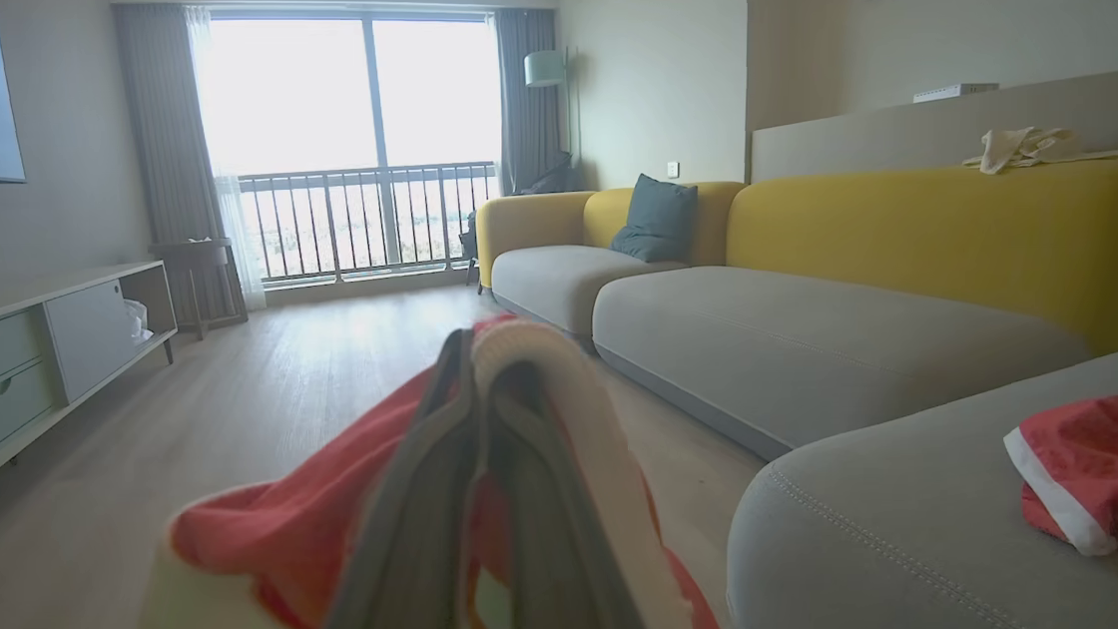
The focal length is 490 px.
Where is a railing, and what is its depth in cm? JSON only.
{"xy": [351, 222], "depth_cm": 345.4}
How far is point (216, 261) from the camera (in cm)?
272.7
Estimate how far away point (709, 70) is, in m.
2.272
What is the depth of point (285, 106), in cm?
319.3
